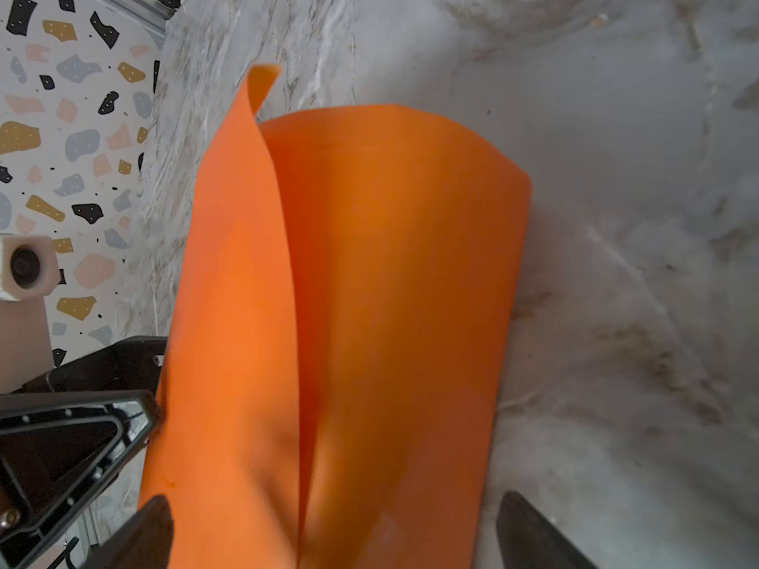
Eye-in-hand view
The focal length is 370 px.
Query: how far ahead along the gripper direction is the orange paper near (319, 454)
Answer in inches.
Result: 0.2
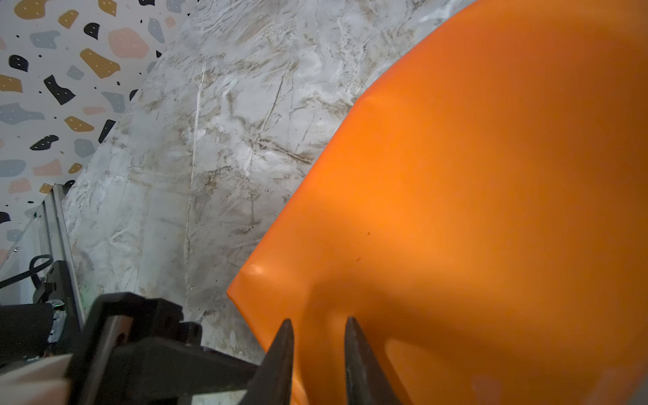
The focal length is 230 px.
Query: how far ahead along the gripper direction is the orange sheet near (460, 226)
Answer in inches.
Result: 0.4
